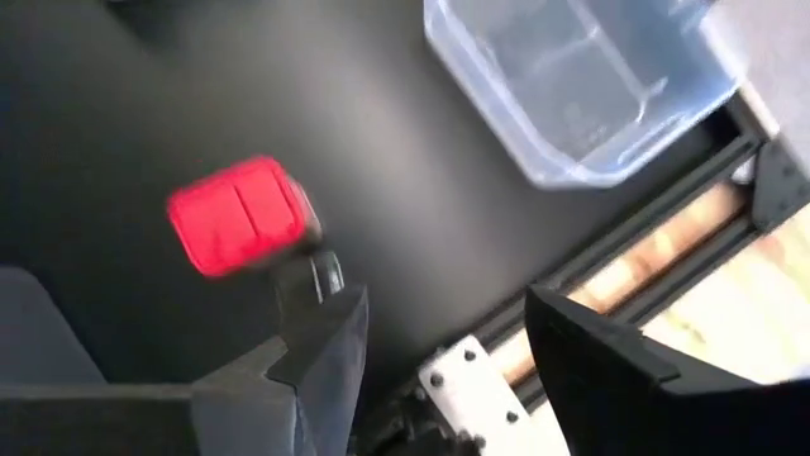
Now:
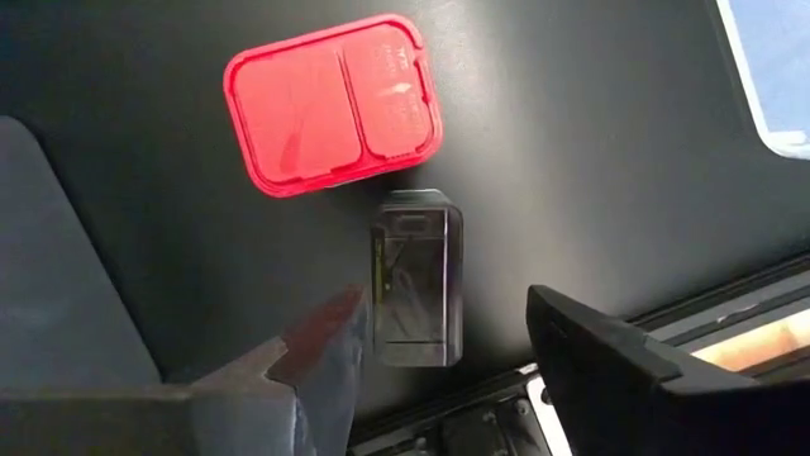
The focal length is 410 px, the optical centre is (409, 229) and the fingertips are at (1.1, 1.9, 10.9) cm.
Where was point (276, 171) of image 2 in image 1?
[208, 259]
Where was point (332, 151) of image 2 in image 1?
[238, 239]
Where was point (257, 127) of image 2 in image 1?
[192, 233]
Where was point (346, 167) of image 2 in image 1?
[248, 248]
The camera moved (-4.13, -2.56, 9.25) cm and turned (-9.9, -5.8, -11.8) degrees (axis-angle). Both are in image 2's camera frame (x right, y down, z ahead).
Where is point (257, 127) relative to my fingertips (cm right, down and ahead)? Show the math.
Same point in image 1: (192, 233)
Lens distortion: small, but the point shifts too little to triangulate reliably
Estimated depth ~ 12.9 cm
Right of the camera = (x - centre x) * depth / focal length = (257 - 409) * 12.9 / 410 = -4.8 cm
Down from the camera = (y - centre y) * depth / focal length = (127 - 229) * 12.9 / 410 = -3.2 cm
From the fingertips = (right, down, depth) - fingertips = (-4.8, -3.2, 12.9) - (1.1, 1.9, 10.9) = (-5.9, -5.1, 2.0) cm
Between the fingers? no
